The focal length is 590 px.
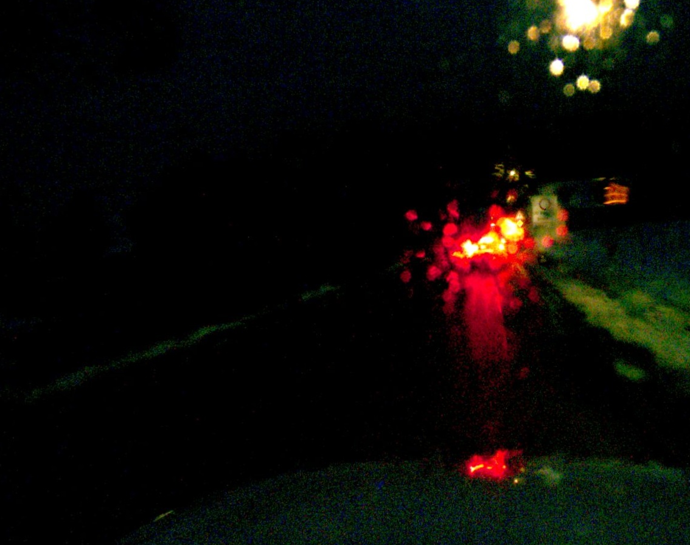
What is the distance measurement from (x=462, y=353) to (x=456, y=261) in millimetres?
18297

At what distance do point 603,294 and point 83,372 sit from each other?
10.3 metres

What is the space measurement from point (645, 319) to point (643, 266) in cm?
1614

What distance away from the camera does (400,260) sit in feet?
150

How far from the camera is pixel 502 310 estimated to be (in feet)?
39.0

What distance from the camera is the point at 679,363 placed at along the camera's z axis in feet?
20.3

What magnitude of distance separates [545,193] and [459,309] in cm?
1729

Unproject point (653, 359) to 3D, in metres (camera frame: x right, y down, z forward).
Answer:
(3.68, 1.06, 6.53)

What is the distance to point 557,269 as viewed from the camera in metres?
22.3

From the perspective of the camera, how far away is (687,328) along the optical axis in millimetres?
7898

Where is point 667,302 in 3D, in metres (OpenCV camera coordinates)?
(7.32, 0.73, 12.31)

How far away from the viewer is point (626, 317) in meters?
9.67

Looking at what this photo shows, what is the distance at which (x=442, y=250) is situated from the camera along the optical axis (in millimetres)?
25598

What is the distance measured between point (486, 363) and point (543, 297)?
21955mm

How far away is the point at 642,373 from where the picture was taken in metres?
6.10

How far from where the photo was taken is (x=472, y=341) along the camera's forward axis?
8631 mm

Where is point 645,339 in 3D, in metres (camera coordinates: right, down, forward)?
(4.15, 0.95, 7.58)
